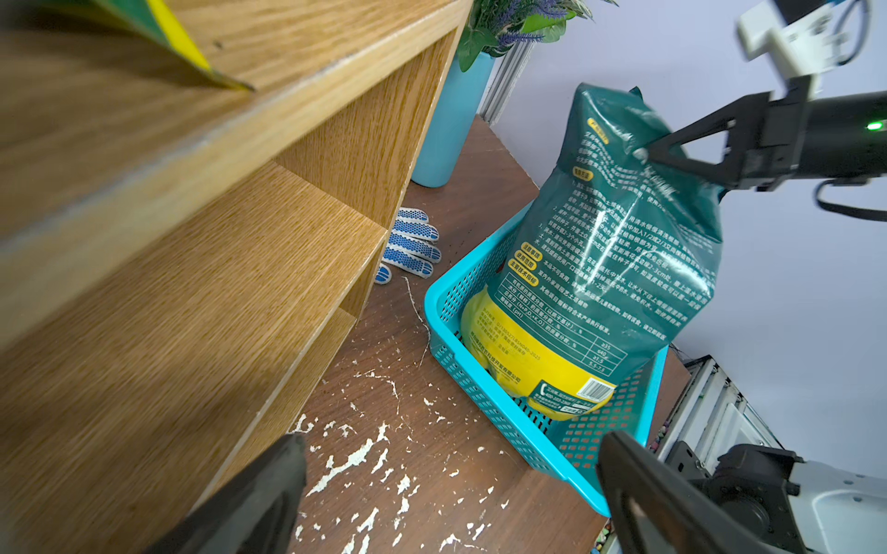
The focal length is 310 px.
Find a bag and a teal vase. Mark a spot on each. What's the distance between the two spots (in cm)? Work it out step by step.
Bag: at (605, 278), depth ≈ 29.9 cm
Teal vase: at (463, 87), depth ≈ 42.5 cm
Difference across the image ≈ 27.4 cm
Depth difference = 42.5 - 29.9 = 12.6 cm
Total distance = √(difference across the image² + depth difference²) = √(27.4² + 12.6²) = 30.2 cm
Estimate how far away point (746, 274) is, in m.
0.545
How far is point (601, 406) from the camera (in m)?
0.361
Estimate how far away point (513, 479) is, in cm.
35.7
